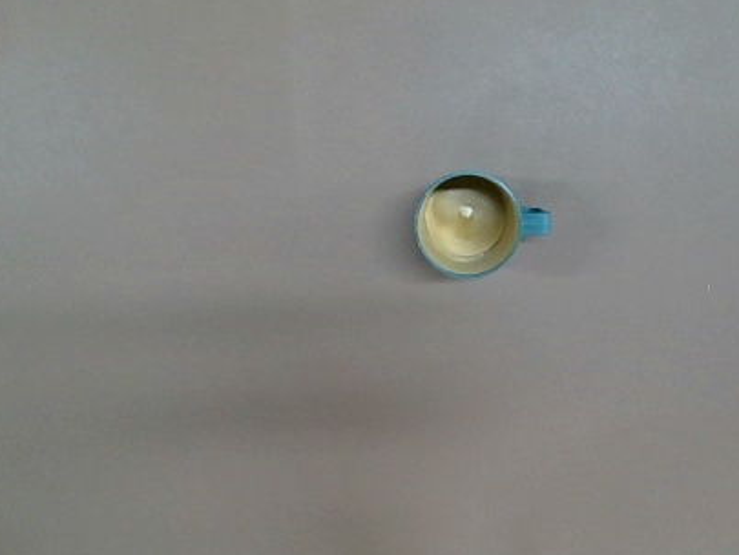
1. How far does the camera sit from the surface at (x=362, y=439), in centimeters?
approx. 67.9 centimetres
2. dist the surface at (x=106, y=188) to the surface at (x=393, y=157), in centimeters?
approx. 26.4 centimetres
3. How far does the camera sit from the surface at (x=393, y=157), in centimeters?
approx. 63.6 centimetres
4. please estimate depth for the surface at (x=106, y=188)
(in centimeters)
approx. 67.3 centimetres
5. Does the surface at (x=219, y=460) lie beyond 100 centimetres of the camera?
no
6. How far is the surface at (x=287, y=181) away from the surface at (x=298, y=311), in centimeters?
approx. 11.9 centimetres
